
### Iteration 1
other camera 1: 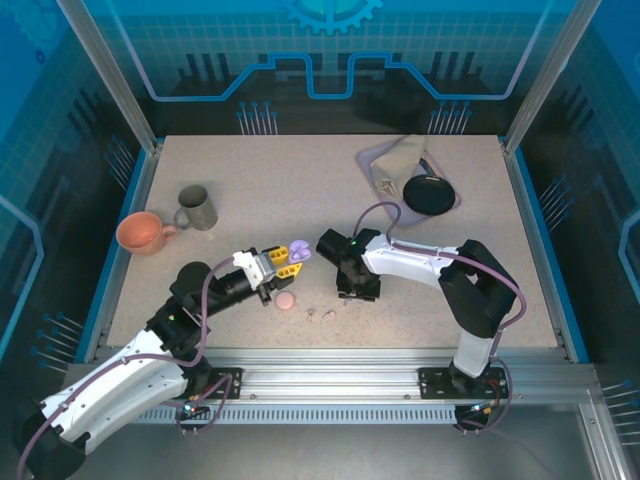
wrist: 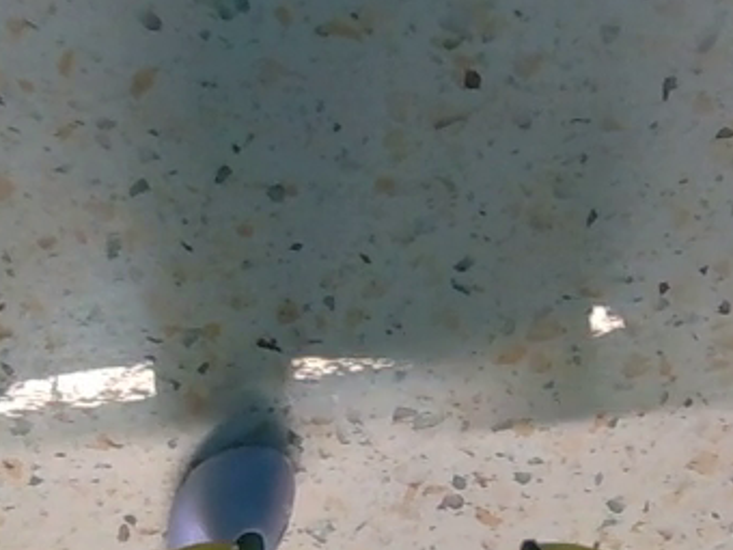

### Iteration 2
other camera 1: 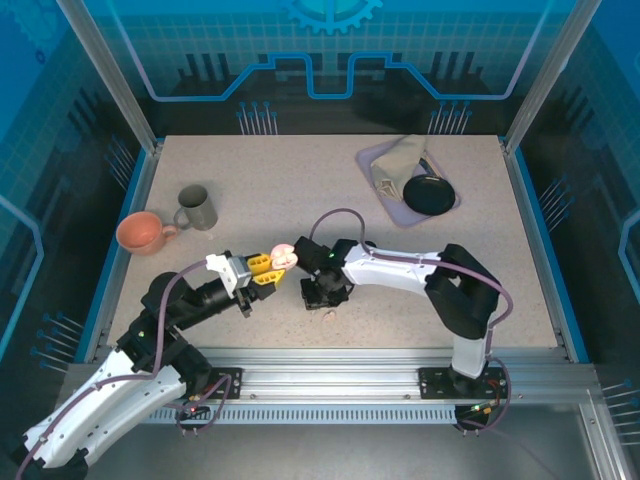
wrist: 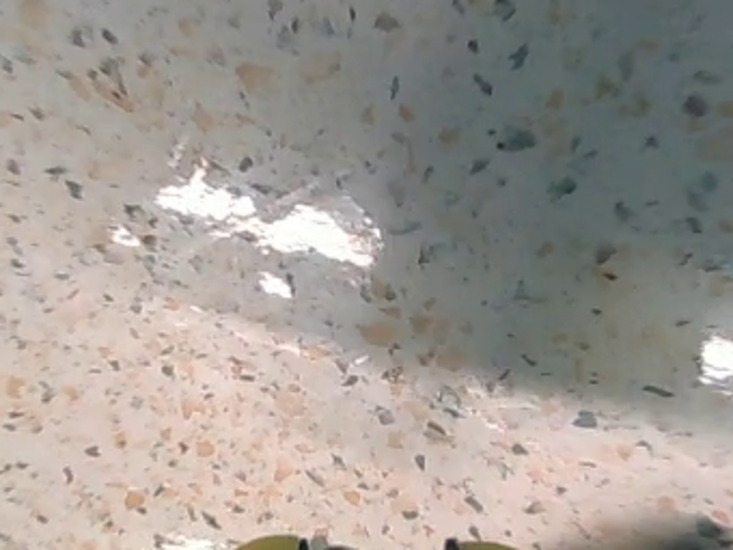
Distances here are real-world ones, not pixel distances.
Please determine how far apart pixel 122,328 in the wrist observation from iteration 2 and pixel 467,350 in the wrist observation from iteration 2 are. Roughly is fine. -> around 5 centimeters
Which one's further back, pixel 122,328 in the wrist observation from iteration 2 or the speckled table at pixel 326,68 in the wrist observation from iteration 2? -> pixel 122,328 in the wrist observation from iteration 2
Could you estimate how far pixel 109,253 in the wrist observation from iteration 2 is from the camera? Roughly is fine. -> around 12 centimeters
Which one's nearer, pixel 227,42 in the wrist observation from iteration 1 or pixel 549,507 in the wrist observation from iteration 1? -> pixel 227,42 in the wrist observation from iteration 1
